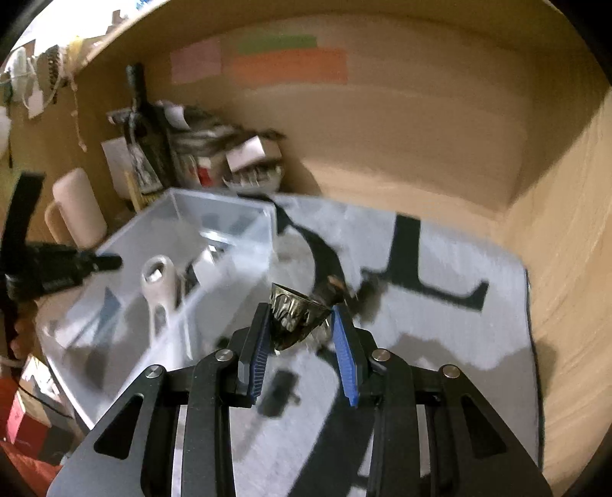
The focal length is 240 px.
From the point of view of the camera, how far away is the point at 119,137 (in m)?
0.36

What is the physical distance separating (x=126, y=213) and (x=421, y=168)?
596mm

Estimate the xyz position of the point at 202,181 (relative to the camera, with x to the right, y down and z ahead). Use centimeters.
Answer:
(-17.2, -12.8, 37.9)

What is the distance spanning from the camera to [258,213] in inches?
9.78

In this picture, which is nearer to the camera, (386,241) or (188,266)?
(188,266)

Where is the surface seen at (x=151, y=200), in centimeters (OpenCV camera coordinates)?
(-25.0, -8.9, 33.4)

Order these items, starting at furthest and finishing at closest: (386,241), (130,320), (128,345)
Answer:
(386,241) > (130,320) > (128,345)

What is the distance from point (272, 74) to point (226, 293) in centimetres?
36.1

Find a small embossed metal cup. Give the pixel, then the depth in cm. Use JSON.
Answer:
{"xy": [292, 316], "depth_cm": 11.2}

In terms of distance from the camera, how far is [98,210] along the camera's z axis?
333 millimetres

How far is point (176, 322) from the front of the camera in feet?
0.46

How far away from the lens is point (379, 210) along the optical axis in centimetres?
35.9

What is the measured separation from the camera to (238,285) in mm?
256

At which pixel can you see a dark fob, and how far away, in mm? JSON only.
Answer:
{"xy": [337, 288], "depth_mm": 242}

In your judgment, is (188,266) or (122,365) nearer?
(122,365)

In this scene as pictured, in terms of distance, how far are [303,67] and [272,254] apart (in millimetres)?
307

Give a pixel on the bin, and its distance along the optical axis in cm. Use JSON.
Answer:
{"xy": [213, 213], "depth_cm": 27.5}

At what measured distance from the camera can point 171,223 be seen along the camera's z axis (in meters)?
0.29

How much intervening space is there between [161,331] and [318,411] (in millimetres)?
156

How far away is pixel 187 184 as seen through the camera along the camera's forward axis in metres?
0.39
